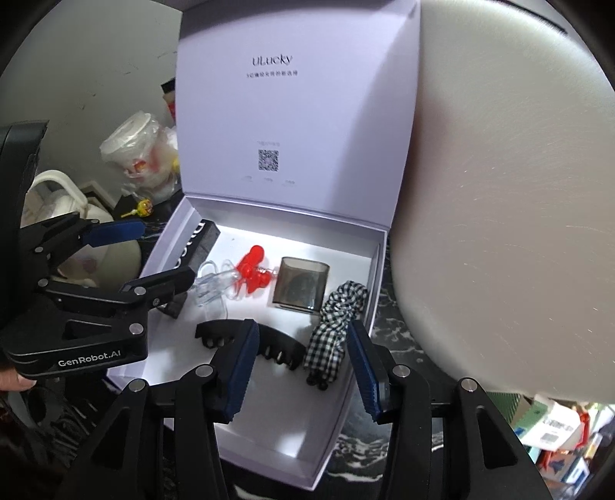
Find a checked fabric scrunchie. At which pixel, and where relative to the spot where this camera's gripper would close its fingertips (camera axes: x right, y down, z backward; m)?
(334, 327), offset (0.025, 0.016, -0.058)

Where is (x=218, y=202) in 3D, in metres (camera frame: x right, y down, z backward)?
(-0.090, -0.064, -0.235)

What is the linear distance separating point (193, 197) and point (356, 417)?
0.929ft

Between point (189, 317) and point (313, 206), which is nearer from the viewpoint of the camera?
point (313, 206)

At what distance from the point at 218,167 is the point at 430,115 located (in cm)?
19.0

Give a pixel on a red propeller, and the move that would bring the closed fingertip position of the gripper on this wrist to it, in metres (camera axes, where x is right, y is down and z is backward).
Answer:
(254, 269), offset (-0.048, -0.030, -0.095)

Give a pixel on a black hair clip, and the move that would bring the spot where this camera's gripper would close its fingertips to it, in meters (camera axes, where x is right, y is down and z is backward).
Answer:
(277,344), offset (-0.024, 0.037, -0.072)

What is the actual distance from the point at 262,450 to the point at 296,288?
0.533 ft

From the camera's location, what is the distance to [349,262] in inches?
9.61

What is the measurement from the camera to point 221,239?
0.274 m

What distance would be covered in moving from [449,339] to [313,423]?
0.140m

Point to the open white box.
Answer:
[346, 389]

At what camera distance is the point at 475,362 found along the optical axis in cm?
14.2

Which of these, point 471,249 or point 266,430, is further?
point 266,430

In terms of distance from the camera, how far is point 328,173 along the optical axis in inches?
7.15

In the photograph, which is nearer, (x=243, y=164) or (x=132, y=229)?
(x=132, y=229)

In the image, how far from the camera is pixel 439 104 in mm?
99

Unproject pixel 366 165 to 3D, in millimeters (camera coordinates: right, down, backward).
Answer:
(49, -75, -168)

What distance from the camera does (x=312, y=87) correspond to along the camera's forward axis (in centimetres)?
14.3

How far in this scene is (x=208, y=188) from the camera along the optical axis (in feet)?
0.743

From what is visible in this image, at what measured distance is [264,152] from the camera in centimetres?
18.7
